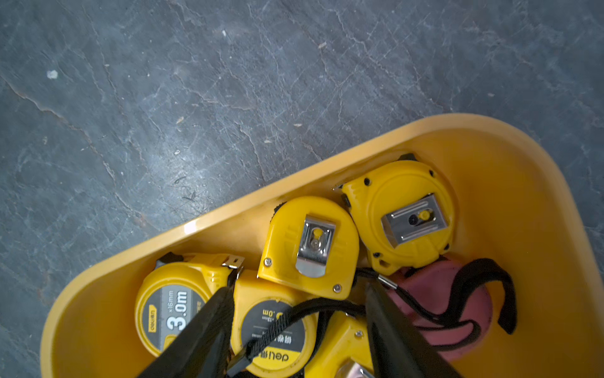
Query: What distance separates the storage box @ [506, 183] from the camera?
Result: 103 millimeters
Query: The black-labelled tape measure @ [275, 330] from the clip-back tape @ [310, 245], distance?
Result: 50 millimeters
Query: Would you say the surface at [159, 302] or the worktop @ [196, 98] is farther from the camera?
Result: the worktop @ [196, 98]
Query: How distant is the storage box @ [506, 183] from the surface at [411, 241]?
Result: 52 millimeters
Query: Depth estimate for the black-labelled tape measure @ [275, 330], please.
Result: 123 millimeters
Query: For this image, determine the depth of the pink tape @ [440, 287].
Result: 131 millimeters
